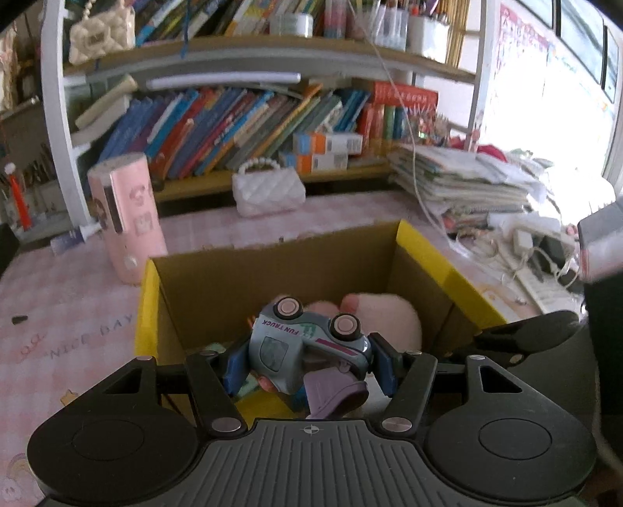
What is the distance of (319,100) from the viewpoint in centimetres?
56.7

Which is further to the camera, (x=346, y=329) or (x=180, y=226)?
(x=180, y=226)

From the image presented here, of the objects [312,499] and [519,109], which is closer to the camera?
[312,499]

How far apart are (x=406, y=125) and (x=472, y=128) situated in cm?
19.4

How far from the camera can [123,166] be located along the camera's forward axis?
276mm

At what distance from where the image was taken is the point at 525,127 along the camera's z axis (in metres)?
1.082

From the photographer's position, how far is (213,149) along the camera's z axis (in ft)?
1.819

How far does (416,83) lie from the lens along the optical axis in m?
0.778

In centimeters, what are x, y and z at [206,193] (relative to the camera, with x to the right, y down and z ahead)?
(-21.6, -15.2, 54.5)

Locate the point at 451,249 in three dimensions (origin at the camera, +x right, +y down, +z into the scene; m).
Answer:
(0.241, -0.035, 0.469)

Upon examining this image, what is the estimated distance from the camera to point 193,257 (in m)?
0.223

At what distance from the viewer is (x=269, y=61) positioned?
1.768ft

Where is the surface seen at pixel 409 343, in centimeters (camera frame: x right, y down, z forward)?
(8.2, 6.3, 23.2)

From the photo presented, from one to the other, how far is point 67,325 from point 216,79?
49.1cm

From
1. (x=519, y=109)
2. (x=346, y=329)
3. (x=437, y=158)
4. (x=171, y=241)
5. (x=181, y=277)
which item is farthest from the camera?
(x=519, y=109)

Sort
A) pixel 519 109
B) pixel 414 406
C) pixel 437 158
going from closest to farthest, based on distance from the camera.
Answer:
pixel 414 406 < pixel 437 158 < pixel 519 109

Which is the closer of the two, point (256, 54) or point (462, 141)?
point (256, 54)

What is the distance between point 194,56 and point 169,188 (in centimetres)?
28.2

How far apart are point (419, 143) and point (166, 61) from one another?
0.615m

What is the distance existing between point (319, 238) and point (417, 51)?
534 millimetres

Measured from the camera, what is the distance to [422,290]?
0.858 ft

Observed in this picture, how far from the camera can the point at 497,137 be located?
3.533 ft

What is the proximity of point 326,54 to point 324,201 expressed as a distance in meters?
0.331
